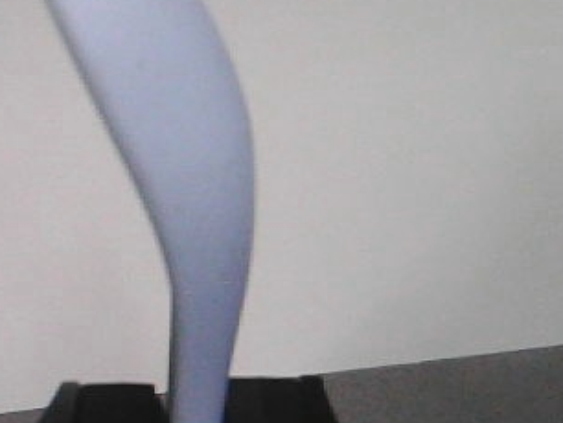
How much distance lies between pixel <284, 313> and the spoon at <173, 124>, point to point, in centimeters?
64.5
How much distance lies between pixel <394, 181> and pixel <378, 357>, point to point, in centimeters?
15.2
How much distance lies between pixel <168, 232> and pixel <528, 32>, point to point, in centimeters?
65.2
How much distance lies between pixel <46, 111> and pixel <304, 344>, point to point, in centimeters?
27.8
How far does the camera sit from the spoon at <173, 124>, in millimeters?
86
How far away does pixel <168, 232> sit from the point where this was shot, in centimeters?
8.6
